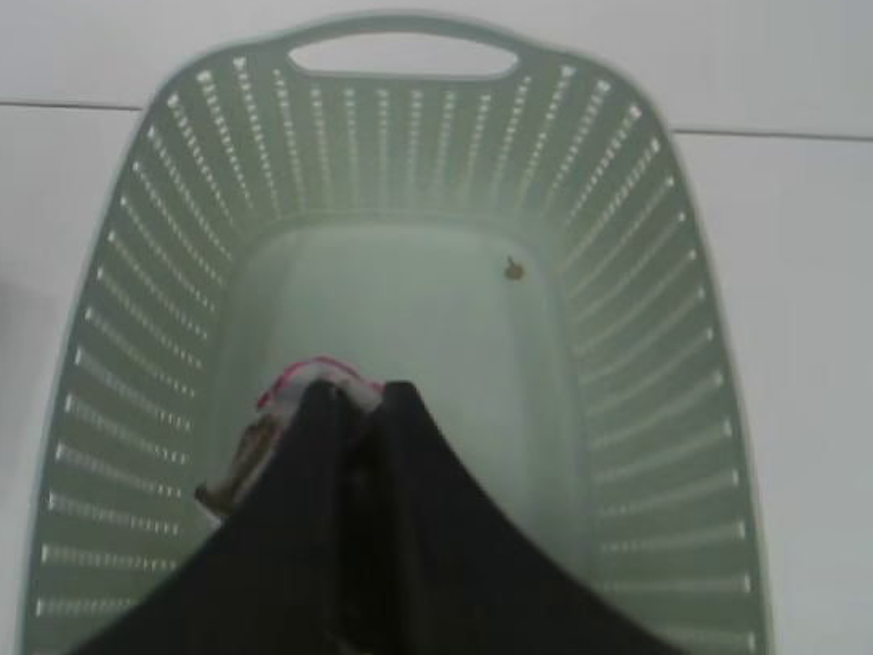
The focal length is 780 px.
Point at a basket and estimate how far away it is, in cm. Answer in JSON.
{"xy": [151, 210], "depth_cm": 22.7}
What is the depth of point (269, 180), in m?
0.277
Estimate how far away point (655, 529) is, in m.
0.208
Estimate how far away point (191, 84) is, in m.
0.229
